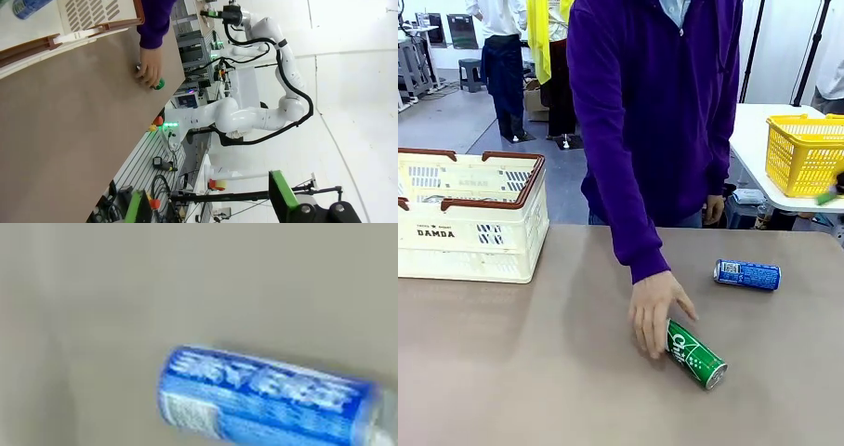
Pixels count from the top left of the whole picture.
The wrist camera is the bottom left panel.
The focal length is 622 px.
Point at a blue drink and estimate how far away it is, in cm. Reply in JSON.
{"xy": [273, 408], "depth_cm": 31.3}
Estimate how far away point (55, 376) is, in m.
0.476
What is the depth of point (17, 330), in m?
0.504
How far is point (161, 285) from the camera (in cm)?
41.1
